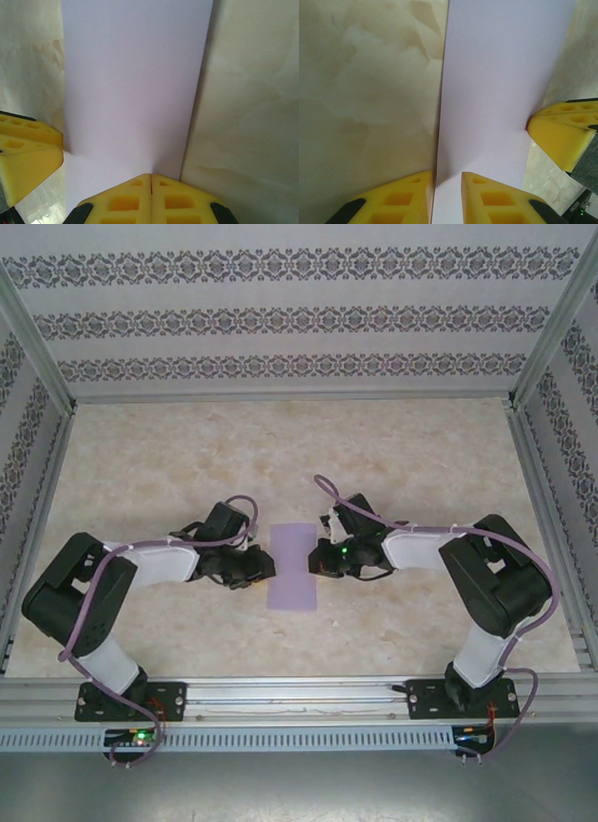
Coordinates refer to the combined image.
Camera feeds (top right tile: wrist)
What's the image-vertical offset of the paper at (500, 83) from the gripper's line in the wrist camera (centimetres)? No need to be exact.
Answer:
Up by 4 cm.
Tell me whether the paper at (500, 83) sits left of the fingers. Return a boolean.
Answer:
False
